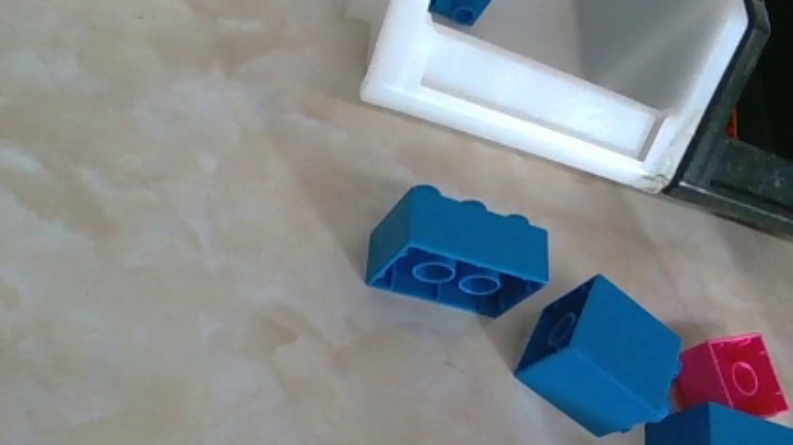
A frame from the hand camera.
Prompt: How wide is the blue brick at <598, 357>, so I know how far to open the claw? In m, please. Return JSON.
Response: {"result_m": 0.052}

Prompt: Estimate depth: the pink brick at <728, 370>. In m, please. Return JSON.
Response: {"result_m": 0.271}

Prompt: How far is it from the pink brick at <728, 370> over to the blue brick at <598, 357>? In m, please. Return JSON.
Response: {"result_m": 0.071}

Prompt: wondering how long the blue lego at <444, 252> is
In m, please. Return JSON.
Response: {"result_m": 0.055}

